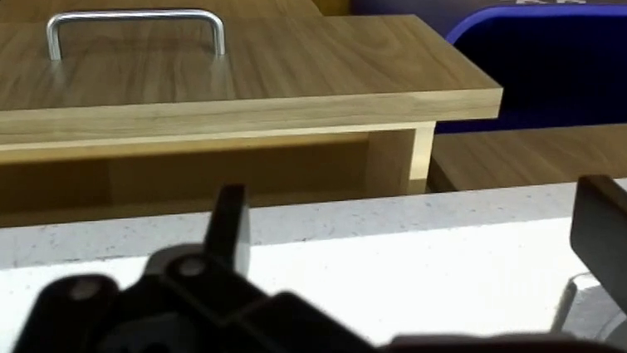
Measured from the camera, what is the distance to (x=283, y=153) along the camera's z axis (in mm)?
467

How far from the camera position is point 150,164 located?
1.445ft

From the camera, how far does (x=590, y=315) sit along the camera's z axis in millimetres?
410

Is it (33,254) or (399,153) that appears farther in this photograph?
(399,153)

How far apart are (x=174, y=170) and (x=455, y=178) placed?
0.205m

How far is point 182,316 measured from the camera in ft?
0.360

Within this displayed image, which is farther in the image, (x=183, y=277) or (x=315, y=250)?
(x=315, y=250)

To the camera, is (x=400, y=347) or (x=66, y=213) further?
(x=66, y=213)

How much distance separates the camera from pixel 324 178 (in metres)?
0.488

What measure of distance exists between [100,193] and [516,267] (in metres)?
0.290

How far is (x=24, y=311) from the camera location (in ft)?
1.035

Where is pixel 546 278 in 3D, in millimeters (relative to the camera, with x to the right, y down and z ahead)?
(142, 62, 382)

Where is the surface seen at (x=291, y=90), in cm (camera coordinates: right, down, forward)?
(-1.3, -5.1, 36.2)

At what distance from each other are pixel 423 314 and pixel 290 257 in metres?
0.100

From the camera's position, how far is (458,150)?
481 millimetres

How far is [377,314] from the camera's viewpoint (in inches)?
14.56

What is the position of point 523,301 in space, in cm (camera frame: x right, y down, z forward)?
(13.1, 7.8, 39.0)

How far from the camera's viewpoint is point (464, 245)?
354 millimetres

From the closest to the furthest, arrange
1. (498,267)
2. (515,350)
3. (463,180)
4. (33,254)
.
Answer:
(515,350) → (33,254) → (498,267) → (463,180)

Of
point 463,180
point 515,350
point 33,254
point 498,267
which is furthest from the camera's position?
point 463,180

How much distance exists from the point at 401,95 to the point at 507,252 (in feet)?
0.367

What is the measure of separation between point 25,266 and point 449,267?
23.0cm

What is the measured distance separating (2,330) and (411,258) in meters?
0.223
